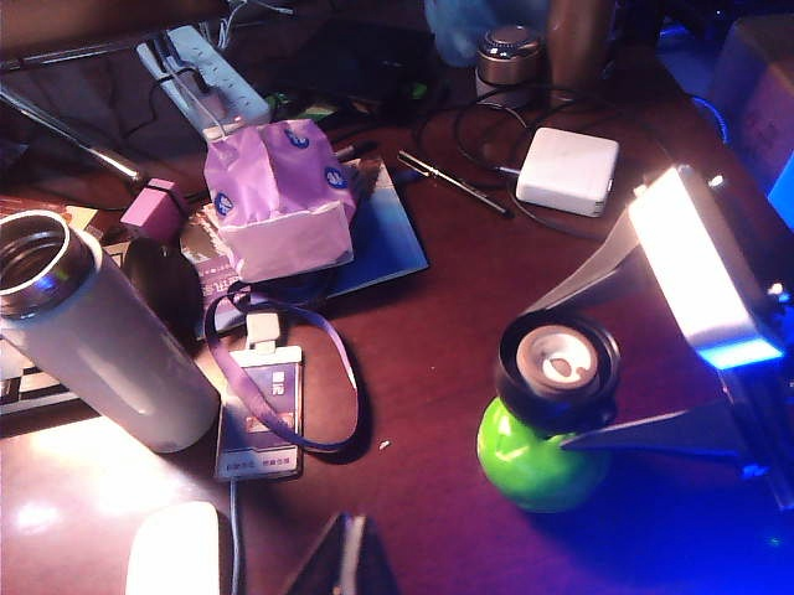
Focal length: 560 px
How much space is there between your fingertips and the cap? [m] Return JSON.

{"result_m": 0.222}

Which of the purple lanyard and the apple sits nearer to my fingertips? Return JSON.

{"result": "apple"}

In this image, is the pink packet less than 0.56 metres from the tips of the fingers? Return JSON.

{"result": true}

